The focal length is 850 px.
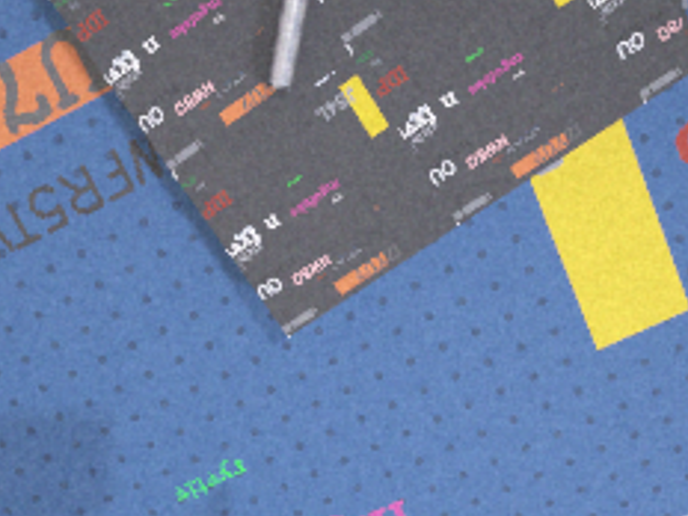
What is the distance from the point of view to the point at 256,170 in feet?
0.882

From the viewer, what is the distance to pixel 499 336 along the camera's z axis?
0.310 meters

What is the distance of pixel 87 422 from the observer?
0.298 metres

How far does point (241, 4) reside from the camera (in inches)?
10.21

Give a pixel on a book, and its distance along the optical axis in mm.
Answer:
[410, 13], 266 mm

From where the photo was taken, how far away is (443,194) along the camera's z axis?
0.277 m
